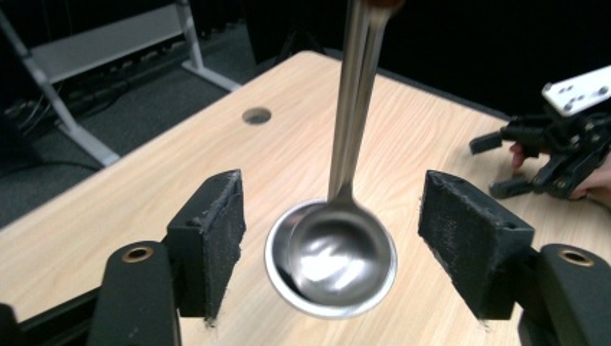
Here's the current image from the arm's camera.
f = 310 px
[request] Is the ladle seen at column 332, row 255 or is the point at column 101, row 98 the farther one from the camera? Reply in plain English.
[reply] Comparing the point at column 101, row 98 and the ladle seen at column 332, row 255, the more distant object is the point at column 101, row 98.
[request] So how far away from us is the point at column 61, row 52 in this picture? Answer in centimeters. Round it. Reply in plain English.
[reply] The z-distance from the camera to the point at column 61, row 52 is 132 cm.
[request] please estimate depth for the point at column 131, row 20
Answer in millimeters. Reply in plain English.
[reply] From the viewpoint of this photo, the point at column 131, row 20 is 1466 mm away.
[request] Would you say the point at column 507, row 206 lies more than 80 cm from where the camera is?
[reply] no
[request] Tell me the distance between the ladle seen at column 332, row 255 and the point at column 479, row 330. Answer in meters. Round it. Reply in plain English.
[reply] A straight line from the ladle seen at column 332, row 255 to the point at column 479, row 330 would be 0.16 m long.
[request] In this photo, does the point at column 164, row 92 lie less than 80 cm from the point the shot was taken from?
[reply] no
